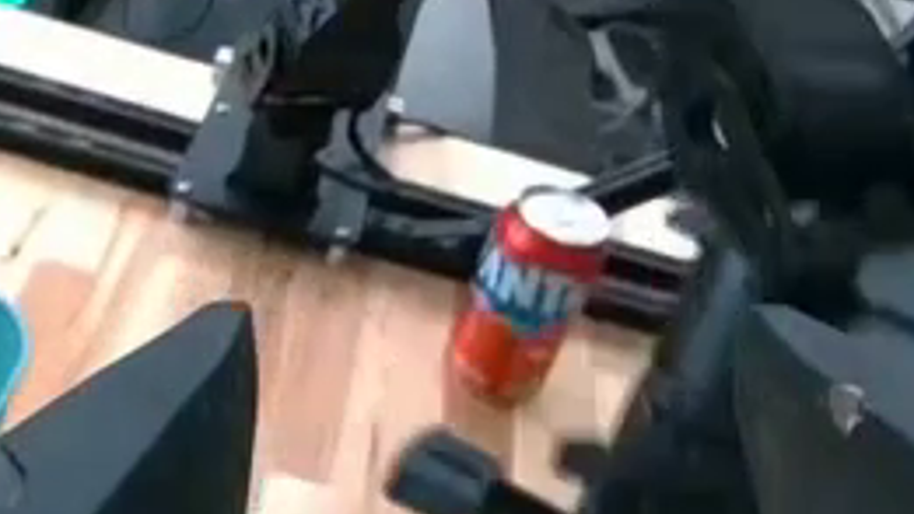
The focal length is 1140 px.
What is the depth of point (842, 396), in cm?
8.5
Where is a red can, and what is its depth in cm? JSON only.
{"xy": [534, 267], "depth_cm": 62.3}
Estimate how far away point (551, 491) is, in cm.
63.1
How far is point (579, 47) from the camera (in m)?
2.195
